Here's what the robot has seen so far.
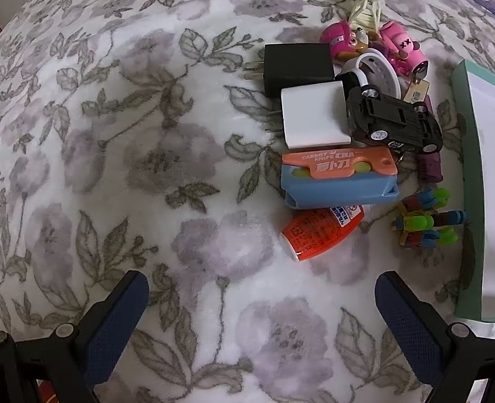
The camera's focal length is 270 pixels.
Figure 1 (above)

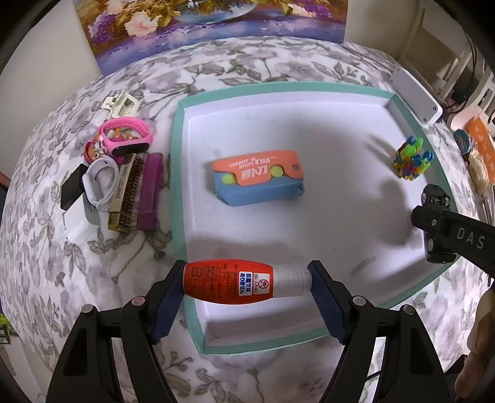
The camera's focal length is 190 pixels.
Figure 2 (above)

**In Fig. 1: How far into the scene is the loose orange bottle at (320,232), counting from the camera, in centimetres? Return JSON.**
{"value_cm": 15.4}

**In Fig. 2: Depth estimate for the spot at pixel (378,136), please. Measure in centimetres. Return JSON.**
{"value_cm": 17.8}

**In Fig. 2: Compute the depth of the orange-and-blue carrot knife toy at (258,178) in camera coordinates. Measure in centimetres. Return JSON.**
{"value_cm": 14.4}

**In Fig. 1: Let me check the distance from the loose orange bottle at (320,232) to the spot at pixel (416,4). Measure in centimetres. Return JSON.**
{"value_cm": 31.2}

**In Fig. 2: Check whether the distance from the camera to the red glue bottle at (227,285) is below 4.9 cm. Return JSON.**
{"value": false}

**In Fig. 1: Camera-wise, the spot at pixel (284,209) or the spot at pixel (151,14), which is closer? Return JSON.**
{"value": "spot at pixel (284,209)"}

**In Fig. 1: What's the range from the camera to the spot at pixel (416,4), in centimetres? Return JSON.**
{"value_cm": 21.2}

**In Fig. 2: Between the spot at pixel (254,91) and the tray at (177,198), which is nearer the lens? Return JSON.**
{"value": "tray at (177,198)"}

